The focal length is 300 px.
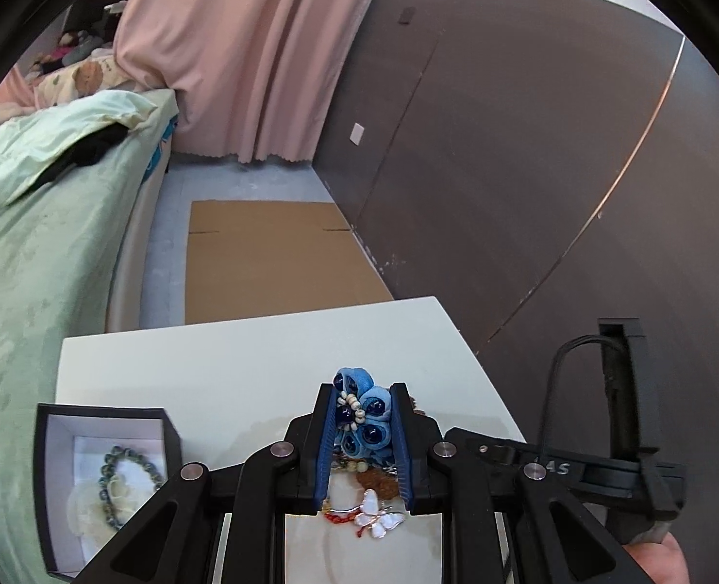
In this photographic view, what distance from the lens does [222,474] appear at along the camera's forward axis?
2.73 inches

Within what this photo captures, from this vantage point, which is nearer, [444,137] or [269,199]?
[444,137]

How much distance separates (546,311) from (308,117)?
1.399m

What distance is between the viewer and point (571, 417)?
1.617 feet

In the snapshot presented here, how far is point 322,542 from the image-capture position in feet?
0.511

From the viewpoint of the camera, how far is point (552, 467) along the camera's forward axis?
0.108 meters

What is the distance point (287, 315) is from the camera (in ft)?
0.965

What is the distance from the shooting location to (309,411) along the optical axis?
9.12 inches

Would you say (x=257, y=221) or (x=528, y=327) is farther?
(x=257, y=221)

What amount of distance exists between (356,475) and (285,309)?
0.708 m

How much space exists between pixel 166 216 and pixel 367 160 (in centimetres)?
85.0

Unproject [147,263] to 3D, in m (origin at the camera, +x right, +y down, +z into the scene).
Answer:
(-0.700, -0.108, 0.810)

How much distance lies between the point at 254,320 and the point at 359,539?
216mm

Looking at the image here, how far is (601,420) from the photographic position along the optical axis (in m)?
0.426

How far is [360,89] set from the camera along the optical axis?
1.156m

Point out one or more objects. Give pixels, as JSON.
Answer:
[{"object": "open black box", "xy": [55, 487]}]

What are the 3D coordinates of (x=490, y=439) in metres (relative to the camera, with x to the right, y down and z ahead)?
(0.086, 0.095, 0.165)

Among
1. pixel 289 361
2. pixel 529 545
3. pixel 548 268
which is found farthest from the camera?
pixel 548 268
